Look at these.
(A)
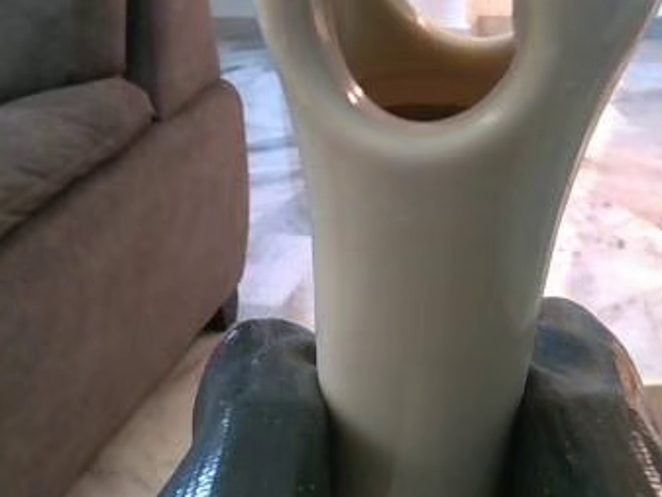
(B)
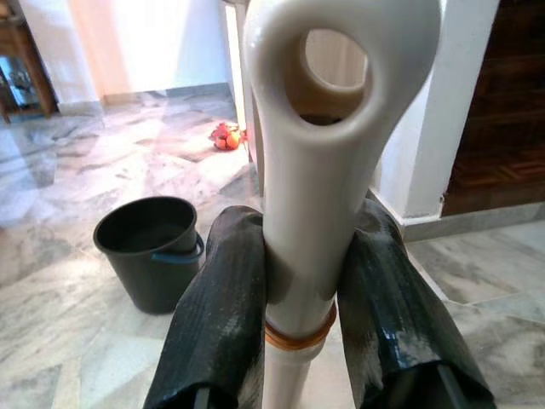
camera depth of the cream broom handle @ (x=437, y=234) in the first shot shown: 0.06 metres
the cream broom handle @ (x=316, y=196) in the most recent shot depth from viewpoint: 0.06 metres
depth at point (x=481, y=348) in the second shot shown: 0.88 metres
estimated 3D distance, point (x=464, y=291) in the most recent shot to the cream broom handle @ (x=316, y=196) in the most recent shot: 1.14 metres
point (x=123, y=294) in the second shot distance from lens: 1.12 metres
